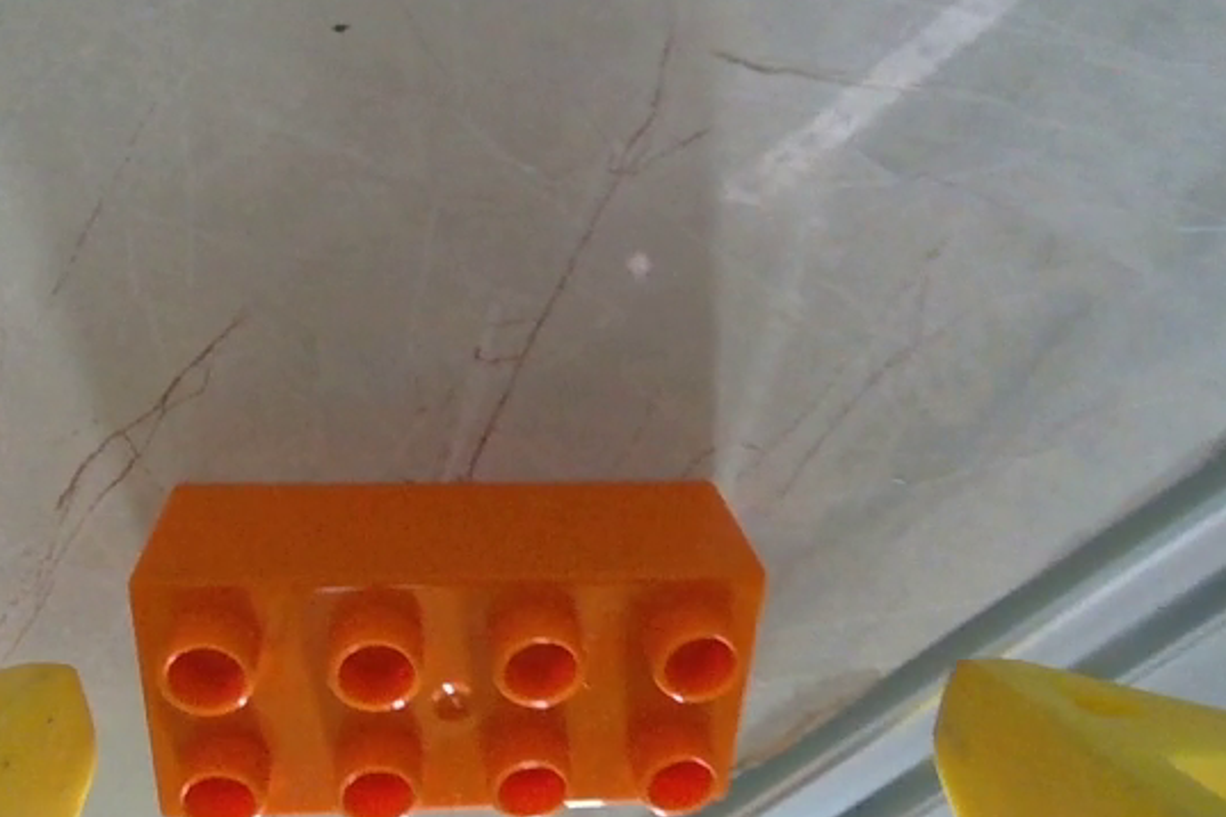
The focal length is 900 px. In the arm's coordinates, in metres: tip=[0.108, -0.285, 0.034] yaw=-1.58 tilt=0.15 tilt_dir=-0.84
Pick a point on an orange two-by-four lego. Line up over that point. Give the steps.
Orange two-by-four lego: pixel (446, 653)
Going straight down, the gripper lands at: (512, 709)
Error right in the picture ≈ -0.007 m
Error up in the picture ≈ 0.006 m
Picture right, in the arm's axes = (cos(yaw), sin(yaw)) = (cos(-1.58), sin(-1.58)) = (-0.009, -1.000)
Picture up, in the arm's axes = (-sin(yaw), cos(yaw)) = (1.000, -0.009)
Move = error right × picture right + error up × picture up = -0.007 × (-0.009, -1.000) + 0.006 × (1.000, -0.009) = (0.006, 0.007) m
Target = tip + move = (0.108, -0.285) + (0.006, 0.007) = (0.114, -0.278) m
Distance to move = √(0.006² + 0.007²) = 0.009 m
Lined up already (within 0.02 m)? 0.009 < 0.02, so yes
